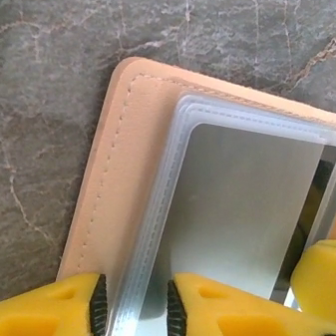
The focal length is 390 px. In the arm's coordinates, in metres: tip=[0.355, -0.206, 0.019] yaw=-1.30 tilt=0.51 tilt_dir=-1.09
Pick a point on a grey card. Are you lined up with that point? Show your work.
Grey card: pixel (245, 194)
Where the gripper would land: (130, 284)
Error right in the picture ~ 0.034 m
Error up in the picture ~ 0.017 m
Picture right, in the arm's axes = (cos(yaw), sin(yaw)) = (cos(-1.30), sin(-1.30)) = (0.267, -0.964)
Picture up, in the arm's axes = (-sin(yaw), cos(yaw)) = (0.964, 0.267)
Move = error right * picture right + error up * picture up = 0.034 * (0.267, -0.964) + 0.017 * (0.964, 0.267) = (0.025, -0.028) m
New position = tip + move = (0.355, -0.206) + (0.025, -0.028) = (0.380, -0.234) m
Length of the move = sqrt(0.025**2 + (-0.028)**2) = 0.038 m
Lined up (within 0.02 m)? 0.038 >= 0.02, so no
